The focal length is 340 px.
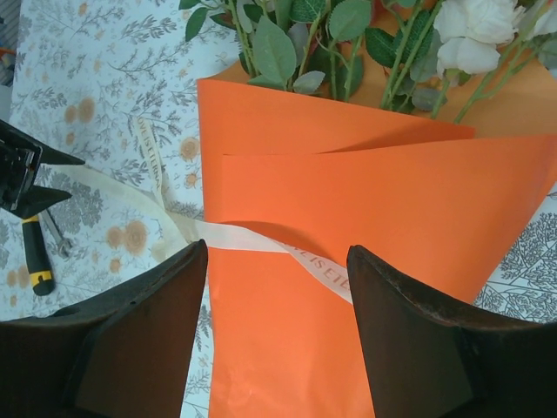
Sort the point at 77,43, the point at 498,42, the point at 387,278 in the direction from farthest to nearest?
the point at 77,43 > the point at 498,42 > the point at 387,278

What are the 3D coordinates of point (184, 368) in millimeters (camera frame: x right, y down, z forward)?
(-33, 55, 117)

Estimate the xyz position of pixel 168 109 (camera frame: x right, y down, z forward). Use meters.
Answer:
(-0.142, -0.125, 0.434)

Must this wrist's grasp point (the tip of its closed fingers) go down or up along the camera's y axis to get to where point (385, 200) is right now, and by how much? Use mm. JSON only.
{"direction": "up", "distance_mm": 24}

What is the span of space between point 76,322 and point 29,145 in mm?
450

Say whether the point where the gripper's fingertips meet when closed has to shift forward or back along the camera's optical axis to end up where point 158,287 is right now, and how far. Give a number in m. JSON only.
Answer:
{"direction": "back", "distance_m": 0.055}

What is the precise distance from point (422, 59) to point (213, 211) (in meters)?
0.231

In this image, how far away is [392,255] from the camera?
0.259 metres

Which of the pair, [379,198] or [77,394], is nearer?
[77,394]

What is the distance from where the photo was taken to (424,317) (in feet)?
0.235

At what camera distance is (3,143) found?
1.324ft

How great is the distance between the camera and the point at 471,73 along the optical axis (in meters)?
0.252

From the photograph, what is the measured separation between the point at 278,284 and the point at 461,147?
0.185m

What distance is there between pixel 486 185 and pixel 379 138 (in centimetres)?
9.0

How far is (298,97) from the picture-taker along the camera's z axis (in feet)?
0.981

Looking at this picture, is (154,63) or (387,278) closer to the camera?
(387,278)

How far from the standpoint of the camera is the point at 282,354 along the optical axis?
30.8cm

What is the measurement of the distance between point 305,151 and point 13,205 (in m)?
0.372

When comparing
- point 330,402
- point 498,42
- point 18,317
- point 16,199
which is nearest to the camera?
point 498,42

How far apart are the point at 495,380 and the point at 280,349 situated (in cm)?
27.7

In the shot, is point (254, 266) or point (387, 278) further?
point (254, 266)

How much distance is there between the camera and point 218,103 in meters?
0.335

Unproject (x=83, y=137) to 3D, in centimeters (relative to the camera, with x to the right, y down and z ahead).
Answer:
(-29.7, -10.7, 51.4)

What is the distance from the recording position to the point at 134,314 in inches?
3.04

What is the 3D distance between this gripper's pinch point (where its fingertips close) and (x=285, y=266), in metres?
0.163

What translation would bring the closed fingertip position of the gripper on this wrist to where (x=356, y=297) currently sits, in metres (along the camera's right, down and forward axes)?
(0.031, 0.016, -0.017)

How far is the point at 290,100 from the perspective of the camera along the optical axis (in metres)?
0.302
